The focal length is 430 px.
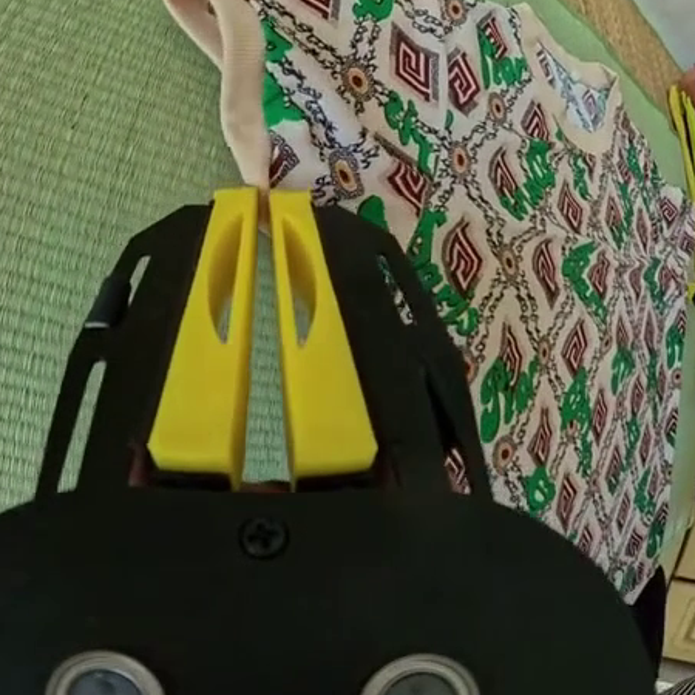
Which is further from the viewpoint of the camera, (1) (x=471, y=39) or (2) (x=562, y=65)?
(2) (x=562, y=65)

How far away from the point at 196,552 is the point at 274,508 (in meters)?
0.012

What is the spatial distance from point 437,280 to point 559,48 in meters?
0.339

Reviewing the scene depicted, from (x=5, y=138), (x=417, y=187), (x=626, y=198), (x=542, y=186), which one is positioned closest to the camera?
(x=5, y=138)

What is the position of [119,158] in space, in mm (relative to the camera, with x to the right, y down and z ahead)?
(-101, -81, 163)

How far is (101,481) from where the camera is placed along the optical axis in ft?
0.200

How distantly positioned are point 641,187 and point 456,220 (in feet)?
1.347

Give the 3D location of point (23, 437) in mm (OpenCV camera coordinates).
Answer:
(-133, 48, 155)

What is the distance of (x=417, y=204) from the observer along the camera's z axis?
255mm

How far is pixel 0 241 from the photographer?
0.140m

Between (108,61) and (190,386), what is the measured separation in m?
0.178

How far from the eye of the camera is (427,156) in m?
0.260

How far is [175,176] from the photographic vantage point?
17.9 cm

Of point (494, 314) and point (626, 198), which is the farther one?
point (626, 198)

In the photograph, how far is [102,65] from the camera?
0.150 meters

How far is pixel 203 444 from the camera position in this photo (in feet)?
0.227

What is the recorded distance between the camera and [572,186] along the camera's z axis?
1.225 feet

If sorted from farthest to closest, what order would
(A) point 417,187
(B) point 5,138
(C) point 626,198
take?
1. (C) point 626,198
2. (A) point 417,187
3. (B) point 5,138

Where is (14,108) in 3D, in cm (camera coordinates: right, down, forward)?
(-14.4, -9.5, 13.1)

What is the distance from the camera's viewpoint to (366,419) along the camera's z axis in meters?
0.076

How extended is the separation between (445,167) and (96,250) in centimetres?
22.0

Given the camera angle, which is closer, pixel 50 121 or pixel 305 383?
pixel 305 383

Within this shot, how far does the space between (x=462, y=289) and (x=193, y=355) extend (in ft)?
0.766
